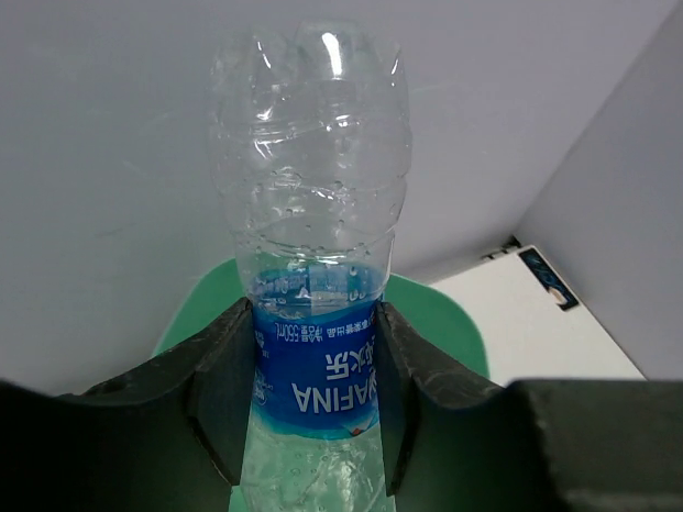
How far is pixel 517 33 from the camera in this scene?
357mm

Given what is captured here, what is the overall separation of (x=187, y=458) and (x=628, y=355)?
66.5 cm

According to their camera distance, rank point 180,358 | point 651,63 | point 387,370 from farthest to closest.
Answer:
1. point 651,63
2. point 387,370
3. point 180,358

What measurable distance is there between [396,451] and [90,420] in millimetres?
70

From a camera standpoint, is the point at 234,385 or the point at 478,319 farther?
the point at 478,319

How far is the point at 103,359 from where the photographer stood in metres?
0.472

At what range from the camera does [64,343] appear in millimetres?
419

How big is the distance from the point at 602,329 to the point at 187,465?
66.4 cm

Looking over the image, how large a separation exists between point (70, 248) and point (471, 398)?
351 millimetres

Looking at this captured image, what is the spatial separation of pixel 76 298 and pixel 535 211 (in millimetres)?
608

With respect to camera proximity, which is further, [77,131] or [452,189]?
[452,189]

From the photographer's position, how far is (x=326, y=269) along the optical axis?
0.140 metres

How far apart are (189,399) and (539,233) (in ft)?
2.213

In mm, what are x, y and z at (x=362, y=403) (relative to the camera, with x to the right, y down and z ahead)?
(7, 48, 140)

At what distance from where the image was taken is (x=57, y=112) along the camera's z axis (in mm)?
246

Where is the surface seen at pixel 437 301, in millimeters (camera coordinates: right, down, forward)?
(70, 34, 318)

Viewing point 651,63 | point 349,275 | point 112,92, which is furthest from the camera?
point 651,63

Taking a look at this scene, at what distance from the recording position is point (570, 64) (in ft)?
1.384

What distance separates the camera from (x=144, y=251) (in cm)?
36.8

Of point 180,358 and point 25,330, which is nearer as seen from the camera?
point 180,358

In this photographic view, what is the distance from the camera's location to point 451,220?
57.6 centimetres

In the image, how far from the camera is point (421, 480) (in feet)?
0.238

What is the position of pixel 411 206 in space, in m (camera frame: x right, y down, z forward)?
(0.081, -0.058, 0.501)
